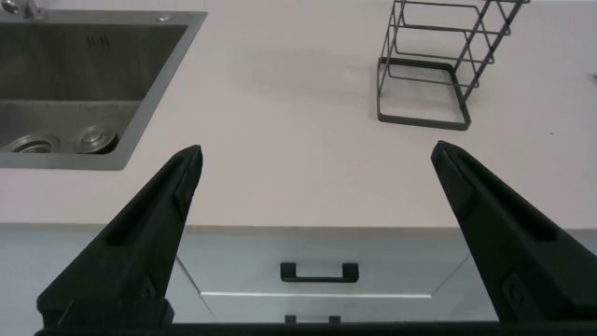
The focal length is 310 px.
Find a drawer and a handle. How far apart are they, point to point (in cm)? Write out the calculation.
Drawer: pixel (407, 265), depth: about 40.8 cm
Handle: pixel (289, 276), depth: about 40.4 cm
Gap in the image plane: about 15.6 cm
Depth gap = 40.8 - 40.4 = 0.4 cm
Distance = sqrt(gap in the image plane^2 + depth gap^2) = sqrt(15.6^2 + 0.4^2) = 15.6 cm
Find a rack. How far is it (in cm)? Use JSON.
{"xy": [442, 63], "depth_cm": 49.1}
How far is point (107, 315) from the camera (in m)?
0.07
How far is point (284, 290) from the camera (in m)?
0.48
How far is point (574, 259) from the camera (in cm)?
7.3
